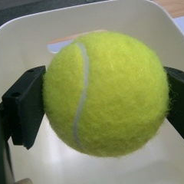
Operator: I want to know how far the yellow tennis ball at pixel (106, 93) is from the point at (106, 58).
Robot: 16 millimetres
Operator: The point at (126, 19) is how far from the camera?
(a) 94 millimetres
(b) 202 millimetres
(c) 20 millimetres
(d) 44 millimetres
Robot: b
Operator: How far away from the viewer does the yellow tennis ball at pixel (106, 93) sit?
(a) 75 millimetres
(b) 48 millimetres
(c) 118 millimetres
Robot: a
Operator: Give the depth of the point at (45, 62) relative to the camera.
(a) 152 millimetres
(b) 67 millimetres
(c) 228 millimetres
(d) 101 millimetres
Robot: c
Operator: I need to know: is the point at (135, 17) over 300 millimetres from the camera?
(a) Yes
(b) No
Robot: b
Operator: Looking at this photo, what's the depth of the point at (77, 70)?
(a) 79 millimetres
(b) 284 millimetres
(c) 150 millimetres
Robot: a
